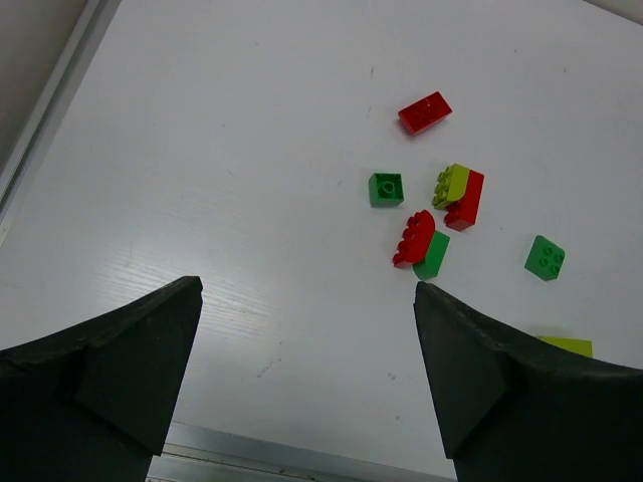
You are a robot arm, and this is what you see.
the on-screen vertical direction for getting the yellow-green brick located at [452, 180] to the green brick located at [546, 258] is down
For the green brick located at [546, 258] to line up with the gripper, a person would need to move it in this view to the left.
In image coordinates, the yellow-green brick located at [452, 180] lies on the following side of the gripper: right.
